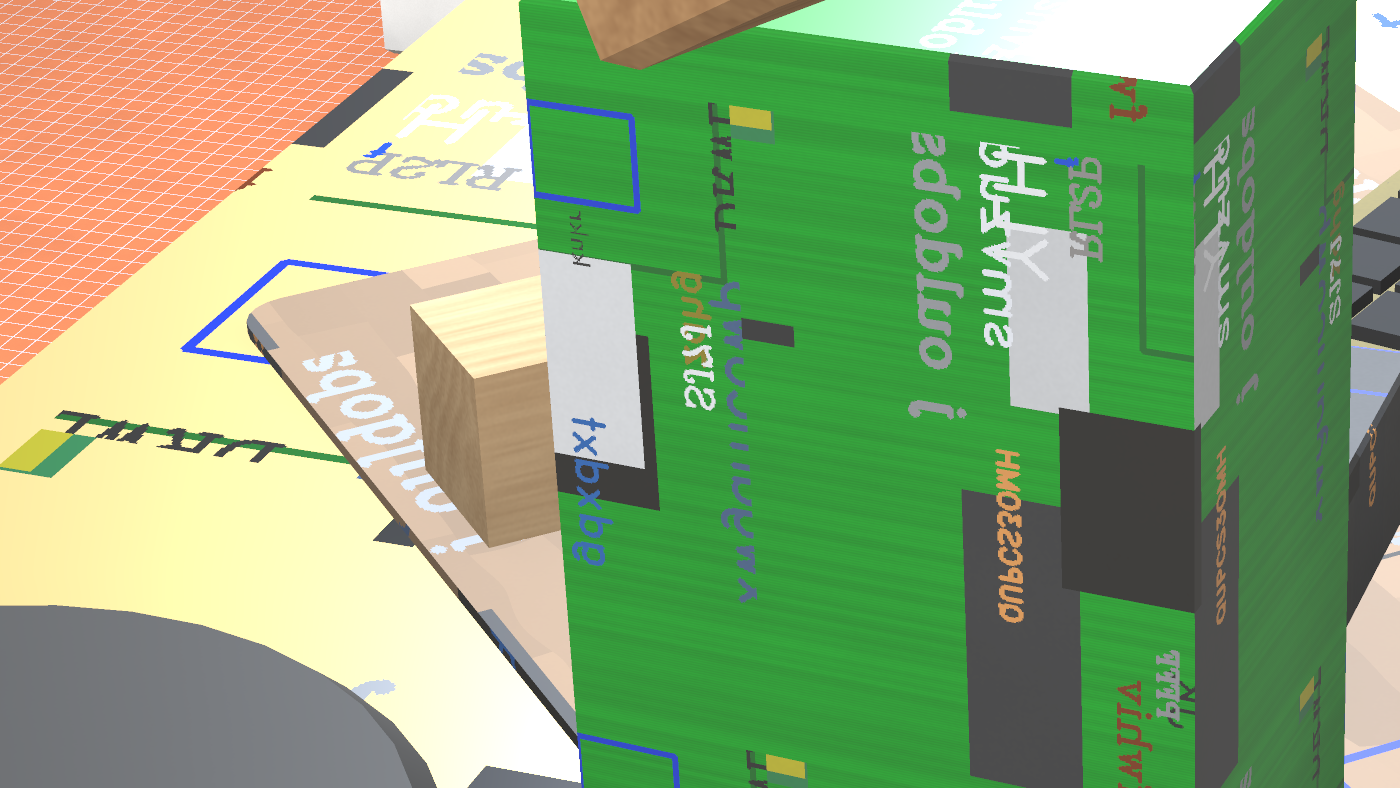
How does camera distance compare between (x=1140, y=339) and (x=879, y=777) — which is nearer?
(x=1140, y=339)

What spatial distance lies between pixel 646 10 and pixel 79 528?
17.69 inches

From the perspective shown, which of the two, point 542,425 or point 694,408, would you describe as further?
point 542,425

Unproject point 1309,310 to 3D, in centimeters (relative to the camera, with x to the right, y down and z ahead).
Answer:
(8.6, -1.2, 59.3)

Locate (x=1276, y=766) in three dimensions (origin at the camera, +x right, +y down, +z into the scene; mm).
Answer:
(84, 54, 615)

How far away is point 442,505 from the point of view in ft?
2.532

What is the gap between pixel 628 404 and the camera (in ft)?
1.958

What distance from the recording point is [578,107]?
22.77 inches

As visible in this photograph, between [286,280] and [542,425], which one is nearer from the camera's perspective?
[542,425]

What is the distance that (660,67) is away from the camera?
56.9cm

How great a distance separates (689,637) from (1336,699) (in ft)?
0.335

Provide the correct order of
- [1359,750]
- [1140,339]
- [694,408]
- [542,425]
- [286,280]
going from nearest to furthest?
1. [1140,339]
2. [694,408]
3. [1359,750]
4. [542,425]
5. [286,280]

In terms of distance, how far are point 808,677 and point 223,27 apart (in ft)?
6.824

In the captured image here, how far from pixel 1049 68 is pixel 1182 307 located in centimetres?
3.6

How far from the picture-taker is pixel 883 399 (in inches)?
22.69

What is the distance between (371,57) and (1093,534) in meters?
2.042

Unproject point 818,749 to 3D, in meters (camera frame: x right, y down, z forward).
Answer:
(0.017, 0.051, 0.609)

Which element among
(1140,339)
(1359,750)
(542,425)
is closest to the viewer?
(1140,339)

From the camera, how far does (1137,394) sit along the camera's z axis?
0.557 meters

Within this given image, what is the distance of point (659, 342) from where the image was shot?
590 mm

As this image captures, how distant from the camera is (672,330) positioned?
0.588m

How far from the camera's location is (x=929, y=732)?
1.962 ft

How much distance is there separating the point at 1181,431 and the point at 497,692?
193mm
